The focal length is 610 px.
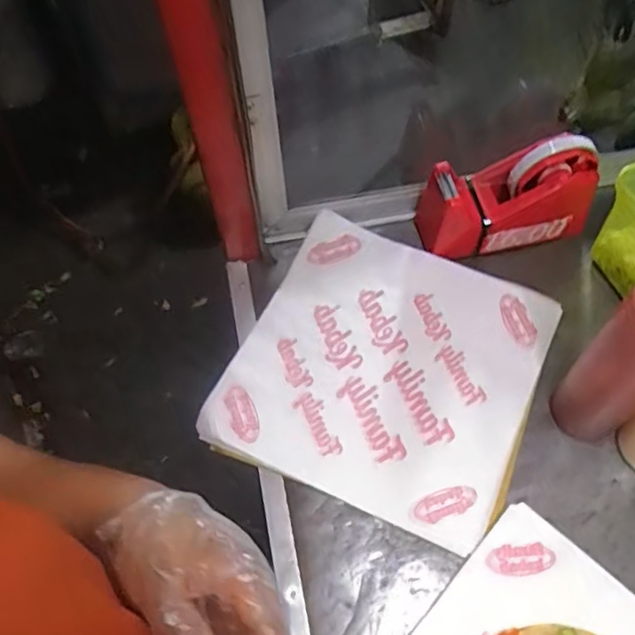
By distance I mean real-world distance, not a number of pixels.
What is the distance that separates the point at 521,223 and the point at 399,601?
0.355 metres

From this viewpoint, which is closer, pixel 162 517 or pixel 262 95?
pixel 162 517

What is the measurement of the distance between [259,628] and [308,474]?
0.188 m

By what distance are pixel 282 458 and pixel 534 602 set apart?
0.228m

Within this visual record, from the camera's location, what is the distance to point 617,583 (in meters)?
0.448

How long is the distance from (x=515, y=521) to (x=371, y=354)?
0.629ft

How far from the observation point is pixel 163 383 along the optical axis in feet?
5.817

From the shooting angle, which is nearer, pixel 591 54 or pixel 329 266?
pixel 329 266

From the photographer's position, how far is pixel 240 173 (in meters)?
0.571

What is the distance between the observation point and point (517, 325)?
0.564m

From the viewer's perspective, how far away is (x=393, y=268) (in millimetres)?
602

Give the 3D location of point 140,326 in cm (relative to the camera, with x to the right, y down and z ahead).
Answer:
(-51.9, 3.7, 185.9)

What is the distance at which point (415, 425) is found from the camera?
52.3 cm

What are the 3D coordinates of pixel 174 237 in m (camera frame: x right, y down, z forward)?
(-0.434, -0.236, 1.949)

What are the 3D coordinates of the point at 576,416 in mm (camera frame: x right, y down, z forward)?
(222, 86, 507)

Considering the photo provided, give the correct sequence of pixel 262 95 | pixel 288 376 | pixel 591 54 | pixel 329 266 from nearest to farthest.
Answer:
pixel 262 95, pixel 288 376, pixel 329 266, pixel 591 54

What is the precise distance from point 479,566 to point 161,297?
1.583 metres

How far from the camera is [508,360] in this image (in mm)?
551

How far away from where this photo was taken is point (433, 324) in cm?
57.4

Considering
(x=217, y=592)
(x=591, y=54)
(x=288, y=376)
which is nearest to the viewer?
(x=217, y=592)

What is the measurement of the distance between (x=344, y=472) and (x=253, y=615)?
0.631 ft

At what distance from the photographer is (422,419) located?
1.721 feet
